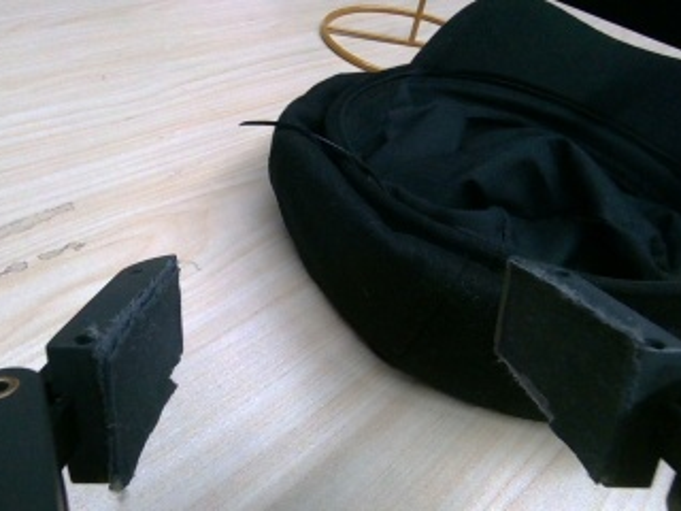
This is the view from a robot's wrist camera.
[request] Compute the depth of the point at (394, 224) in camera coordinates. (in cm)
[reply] 17.0 centimeters
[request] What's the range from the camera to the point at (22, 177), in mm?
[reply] 215 millimeters
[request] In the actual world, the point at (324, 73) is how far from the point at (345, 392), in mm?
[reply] 259 millimeters
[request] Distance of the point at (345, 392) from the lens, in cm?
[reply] 17.5 centimeters
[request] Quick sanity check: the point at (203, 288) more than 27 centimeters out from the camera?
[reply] Nope
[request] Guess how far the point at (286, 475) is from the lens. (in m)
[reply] 0.150 meters
